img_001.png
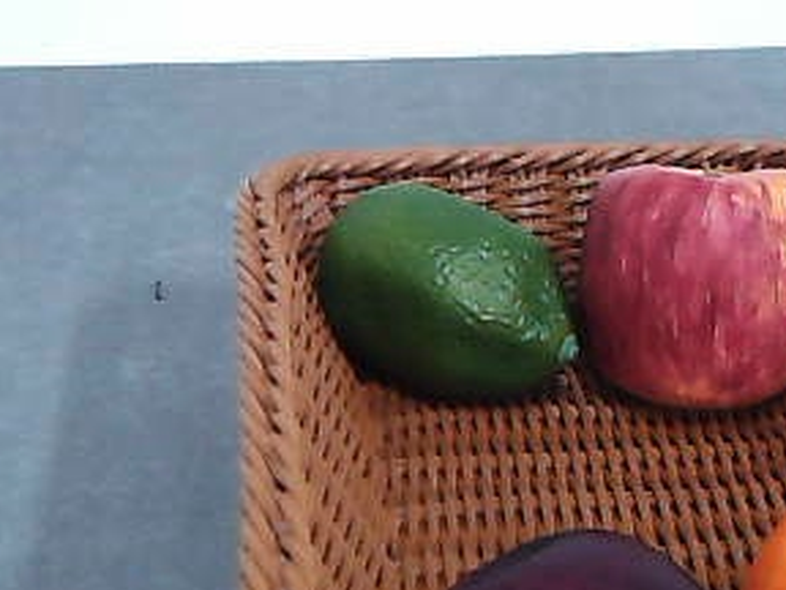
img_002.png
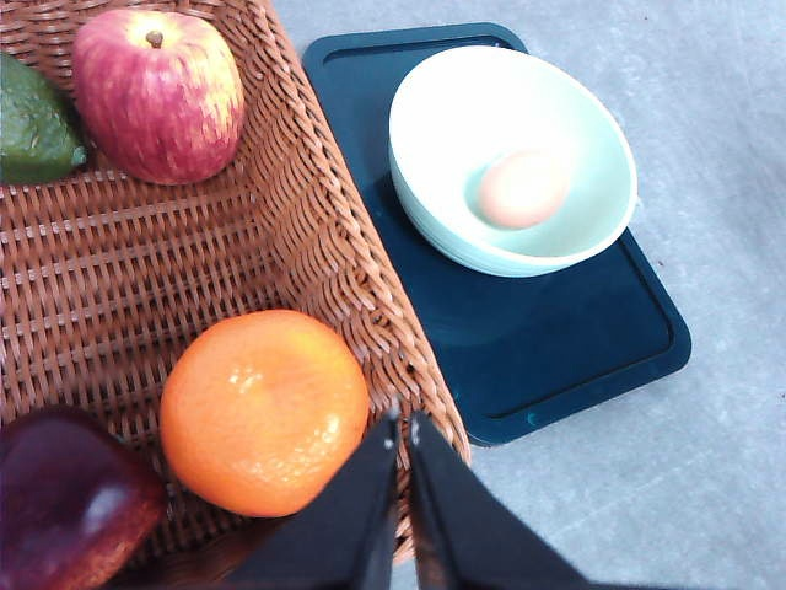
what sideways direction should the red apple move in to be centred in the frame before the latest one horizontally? Left.
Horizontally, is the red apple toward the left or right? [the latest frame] Left.
